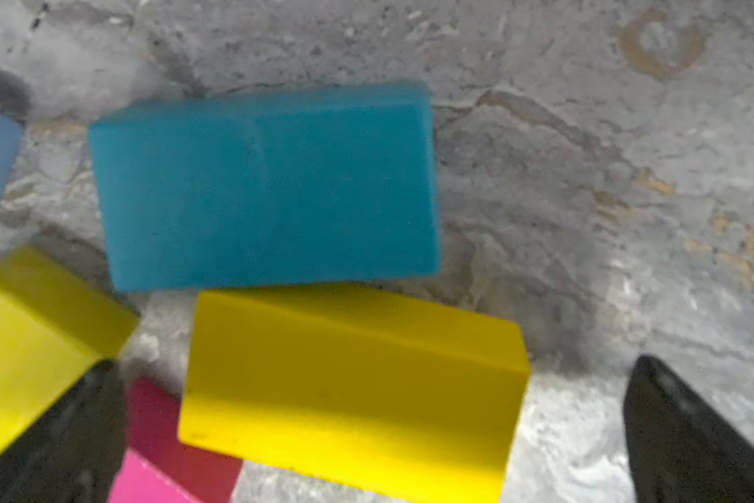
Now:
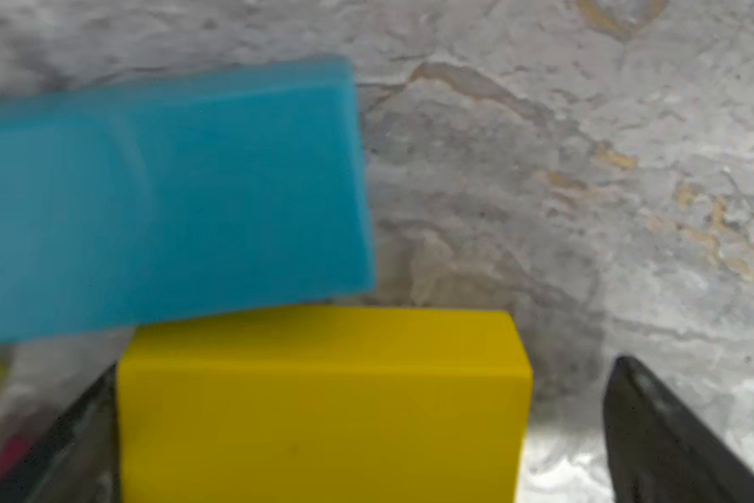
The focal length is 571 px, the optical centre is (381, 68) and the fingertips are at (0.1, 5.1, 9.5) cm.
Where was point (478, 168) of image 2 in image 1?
[532, 183]
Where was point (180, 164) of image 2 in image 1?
[290, 161]
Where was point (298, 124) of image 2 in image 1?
[383, 135]
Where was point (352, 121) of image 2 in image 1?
[427, 136]
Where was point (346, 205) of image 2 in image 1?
[419, 206]
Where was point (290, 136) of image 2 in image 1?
[376, 145]
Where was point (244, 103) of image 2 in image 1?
[341, 115]
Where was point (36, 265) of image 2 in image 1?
[177, 231]
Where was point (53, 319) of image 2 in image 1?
[187, 276]
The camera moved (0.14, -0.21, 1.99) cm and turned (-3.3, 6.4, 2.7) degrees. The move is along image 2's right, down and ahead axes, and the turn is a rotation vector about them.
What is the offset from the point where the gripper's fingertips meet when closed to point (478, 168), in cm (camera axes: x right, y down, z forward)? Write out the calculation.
Match in image 1: (532, 183)
Lens distortion: small
Corrected for the turn = (532, 183) rotated by (3.3, -6.4, -2.7) degrees = (469, 141)
Parallax in y = 141 - 168 = -27 px
Pixels from centre = 141 - 68 = 73 px
Depth = (focal length × move down - pixels from centre × move ahead) / parallax = (571 × (-0.21) - 73 × 1.99) / (-27) = (-119.91 - 145.27) / (-27) = -265.18 / (-27) = 9.8 cm
Right of the camera = (x - centre x) × depth / focal length = (478 - 381) × 9.8 / 571 = 1.7 cm
Down from the camera = (y - centre y) × depth / focal length = (168 - 68) × 9.8 / 571 = 1.7 cm
Offset = (right, down, depth) - fingertips = (1.7, 1.7, 9.8) - (0.1, 5.1, 9.5) = (1.6, -3.4, 0.3) cm
If I closed now, would that point be between the fingertips? no
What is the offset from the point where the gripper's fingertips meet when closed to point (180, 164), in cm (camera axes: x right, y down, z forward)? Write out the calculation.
Match in image 1: (290, 161)
Lens distortion: small
Corrected for the turn = (290, 161) rotated by (3.3, -6.4, -2.7) degrees = (228, 135)
Parallax in x = 228 - 180 = 48 px
Pixels from centre = 228 - 381 = -153 px
Depth = (focal length × move right - pixels from centre × move ahead) / parallax = (571 × 0.14 - (-153) × 1.99) / 48 = (79.94 - (-304.47)) / 48 = 384.41 / 48 = 8.0 cm
Right of the camera = (x - centre x) × depth / focal length = (180 - 381) × 8.0 / 571 = -2.8 cm
Down from the camera = (y - centre y) × depth / focal length = (164 - 68) × 8.0 / 571 = 1.3 cm
Offset = (right, down, depth) - fingertips = (-2.8, 1.3, 8.0) - (0.1, 5.1, 9.5) = (-2.9, -3.8, -1.5) cm
If I closed now, would that point be between the fingertips? no
